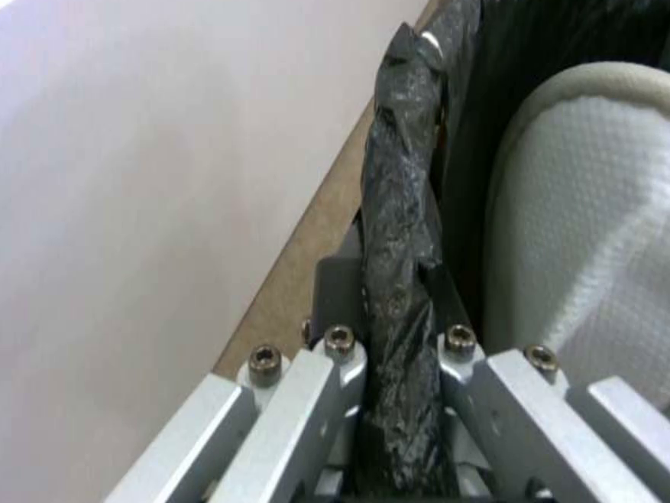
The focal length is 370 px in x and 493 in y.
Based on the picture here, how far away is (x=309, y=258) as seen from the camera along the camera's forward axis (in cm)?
64.5

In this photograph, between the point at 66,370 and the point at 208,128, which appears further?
the point at 208,128

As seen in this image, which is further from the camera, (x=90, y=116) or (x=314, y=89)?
(x=314, y=89)

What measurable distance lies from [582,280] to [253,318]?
20.32 inches

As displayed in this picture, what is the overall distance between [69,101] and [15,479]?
0.25 metres

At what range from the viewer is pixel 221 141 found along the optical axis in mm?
432

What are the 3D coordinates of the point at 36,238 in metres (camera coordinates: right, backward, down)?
(-0.219, -0.274, -0.007)

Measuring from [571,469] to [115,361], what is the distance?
0.42 metres

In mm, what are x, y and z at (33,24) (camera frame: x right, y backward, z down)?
(-189, -234, -106)

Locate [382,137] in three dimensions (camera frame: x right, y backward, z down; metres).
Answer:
(0.015, -0.116, -0.027)

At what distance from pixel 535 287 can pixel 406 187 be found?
0.08 m

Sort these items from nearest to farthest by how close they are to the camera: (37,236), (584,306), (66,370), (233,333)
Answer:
1. (584,306)
2. (37,236)
3. (66,370)
4. (233,333)

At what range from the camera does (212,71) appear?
38.6cm

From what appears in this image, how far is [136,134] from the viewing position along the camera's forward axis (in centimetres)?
32.5

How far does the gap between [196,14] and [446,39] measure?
0.30 meters

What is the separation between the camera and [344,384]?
0.09 meters

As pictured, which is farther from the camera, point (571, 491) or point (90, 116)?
point (90, 116)

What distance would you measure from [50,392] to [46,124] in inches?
7.11

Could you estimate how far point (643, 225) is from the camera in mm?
116

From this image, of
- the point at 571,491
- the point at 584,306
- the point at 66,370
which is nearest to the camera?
the point at 571,491

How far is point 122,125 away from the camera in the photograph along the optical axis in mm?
311

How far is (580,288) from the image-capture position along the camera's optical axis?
132 millimetres

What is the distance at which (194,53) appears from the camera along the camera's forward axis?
35.7 cm
